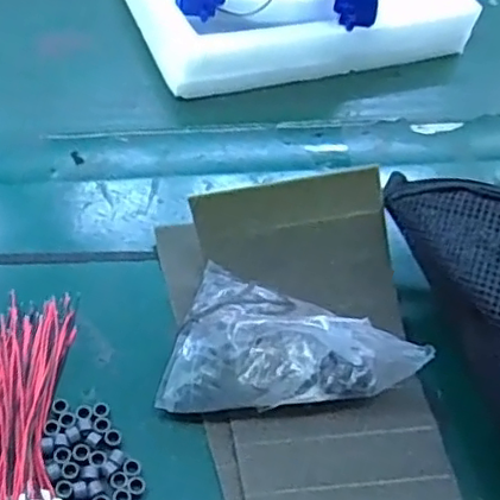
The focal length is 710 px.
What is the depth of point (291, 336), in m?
0.388
